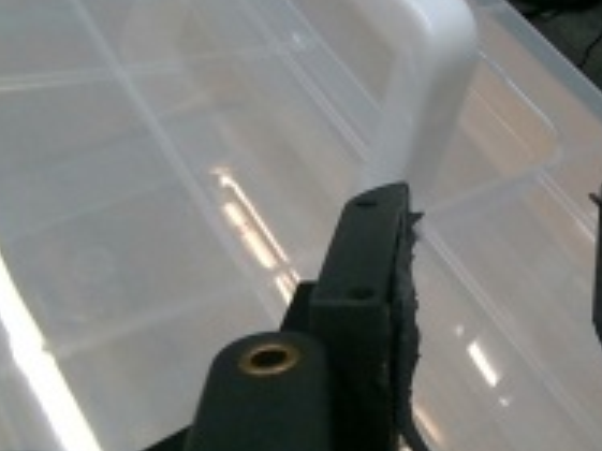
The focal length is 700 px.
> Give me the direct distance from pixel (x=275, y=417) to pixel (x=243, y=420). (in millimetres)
about 3 mm
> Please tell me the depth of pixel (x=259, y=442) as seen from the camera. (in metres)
about 0.061 m
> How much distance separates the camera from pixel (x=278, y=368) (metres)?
about 0.070 m
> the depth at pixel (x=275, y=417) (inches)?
about 2.5 in
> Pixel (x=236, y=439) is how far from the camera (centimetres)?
about 6.2 cm
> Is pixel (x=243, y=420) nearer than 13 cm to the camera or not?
yes
